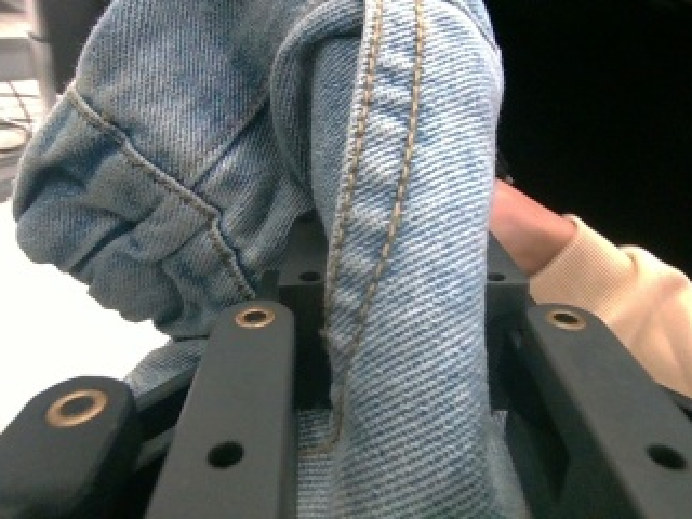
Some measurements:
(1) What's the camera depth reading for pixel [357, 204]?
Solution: about 7.3 centimeters
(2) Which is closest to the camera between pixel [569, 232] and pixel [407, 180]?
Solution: pixel [407, 180]
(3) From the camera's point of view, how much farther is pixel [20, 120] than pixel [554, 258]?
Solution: about 35.3 centimeters
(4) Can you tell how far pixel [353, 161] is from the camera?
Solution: about 7.3 centimeters
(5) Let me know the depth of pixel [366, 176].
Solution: about 7.3 centimeters
